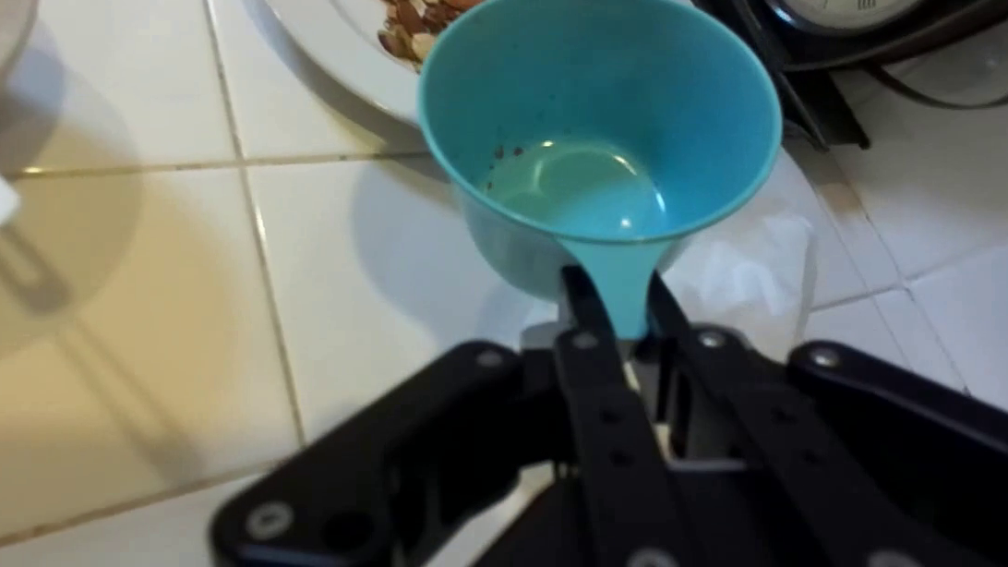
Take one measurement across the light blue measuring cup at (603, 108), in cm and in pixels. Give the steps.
Real span ≈ 9.1 cm
Edge pixels: (484, 256), (686, 6)
Apparent span = √((686 − 484)² + (256 − 6)²) = 321 px
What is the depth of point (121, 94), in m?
0.252
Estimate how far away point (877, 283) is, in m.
0.409
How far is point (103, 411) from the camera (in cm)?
20.4
